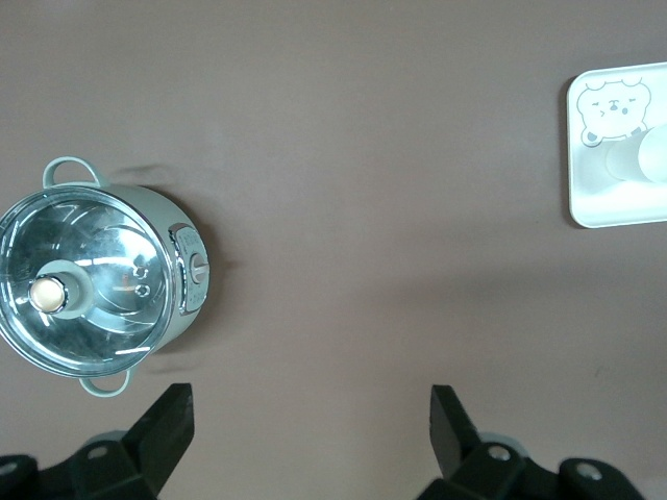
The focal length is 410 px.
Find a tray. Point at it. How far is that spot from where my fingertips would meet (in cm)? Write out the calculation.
Where the fingertips would meet: pixel (311, 407), depth ≈ 16.4 cm
Tray: pixel (614, 208), depth ≈ 59.0 cm
Forward = object depth − fingertip depth = 59.0 − 16.4 = 42.6 cm
Right of the fingertips ≈ 41.9 cm
Down from the fingertips ≈ -13.0 cm
Distance = √(forward² + right² + down²) = √(42.6² + 41.9² + (-13.0)²) = 61.2 cm
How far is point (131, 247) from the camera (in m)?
0.544
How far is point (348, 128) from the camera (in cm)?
59.0
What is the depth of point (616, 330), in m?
0.617
